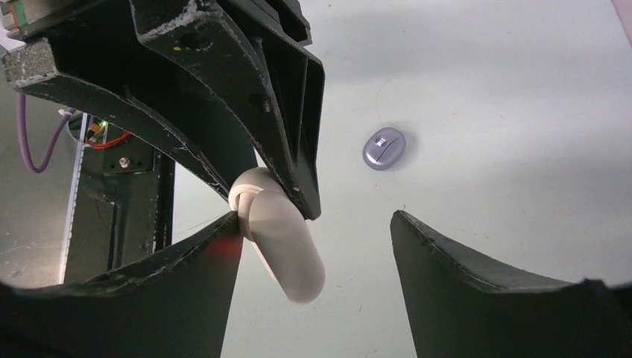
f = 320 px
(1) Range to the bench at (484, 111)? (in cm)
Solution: approximately 46.8cm
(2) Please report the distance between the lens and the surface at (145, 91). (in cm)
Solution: approximately 11.4cm
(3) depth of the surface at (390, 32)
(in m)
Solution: approximately 0.514m
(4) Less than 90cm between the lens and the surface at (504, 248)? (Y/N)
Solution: Y
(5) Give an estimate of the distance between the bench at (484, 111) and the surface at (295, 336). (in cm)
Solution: approximately 40.7cm
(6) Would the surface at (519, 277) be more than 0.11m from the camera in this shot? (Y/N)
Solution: N
